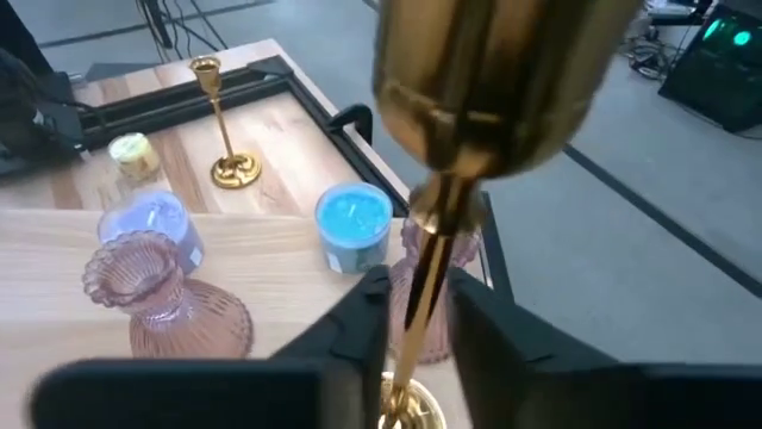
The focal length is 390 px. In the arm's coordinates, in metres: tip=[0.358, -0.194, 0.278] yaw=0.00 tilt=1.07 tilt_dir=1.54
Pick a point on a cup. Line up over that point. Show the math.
Cup: pixel (488, 72)
Where the gripper would land: (419, 282)
Gap right in the picture: about 0.003 m
Gap up in the picture: about -0.001 m
Picture right, in the arm's axes = (cos(yaw), sin(yaw)) = (cos(0.00), sin(0.00)) = (1.000, 0.000)
Picture up, in the arm's axes = (-sin(yaw), cos(yaw)) = (0.000, 1.000)
Move = gap right * picture right + gap up * picture up = 0.003 * (1.000, 0.000) + (-0.001) * (0.000, 1.000) = (0.003, -0.001) m
New position = tip + move = (0.358, -0.194) + (0.003, -0.001) = (0.361, -0.195) m
Length of the move = sqrt(0.003^2 + (-0.001)^2) = 0.003 m
Lined up to begin with (within 0.02 m)? 0.003 < 0.02, so yes
